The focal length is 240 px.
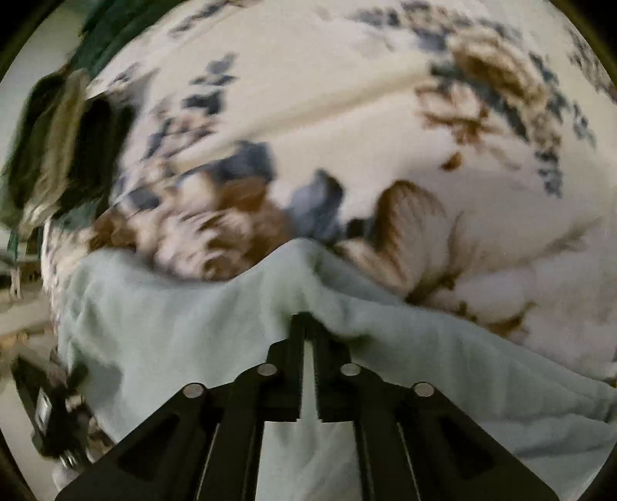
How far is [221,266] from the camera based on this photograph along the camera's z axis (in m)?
0.134

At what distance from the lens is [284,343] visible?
94mm

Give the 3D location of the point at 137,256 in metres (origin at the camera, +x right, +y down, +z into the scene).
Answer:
(-0.141, -0.004, 0.159)

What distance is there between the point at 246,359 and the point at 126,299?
107 mm

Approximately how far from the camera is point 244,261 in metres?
0.133

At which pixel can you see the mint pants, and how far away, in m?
(173,320), 0.127 m

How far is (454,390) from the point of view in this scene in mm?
84

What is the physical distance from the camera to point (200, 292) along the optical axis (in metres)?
0.133

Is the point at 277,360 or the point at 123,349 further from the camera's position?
the point at 123,349

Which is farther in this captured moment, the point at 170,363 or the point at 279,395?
the point at 170,363

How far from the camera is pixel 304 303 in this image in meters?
0.108

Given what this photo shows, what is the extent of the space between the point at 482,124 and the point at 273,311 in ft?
0.606

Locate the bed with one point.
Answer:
[308, 77]

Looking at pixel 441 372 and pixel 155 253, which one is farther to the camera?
pixel 155 253

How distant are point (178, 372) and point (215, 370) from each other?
1.15 inches

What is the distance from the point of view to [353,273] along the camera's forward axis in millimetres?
115

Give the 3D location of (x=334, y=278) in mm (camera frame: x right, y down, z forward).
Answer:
(13, 9, 114)

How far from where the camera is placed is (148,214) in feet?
0.510

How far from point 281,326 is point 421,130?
14.8cm
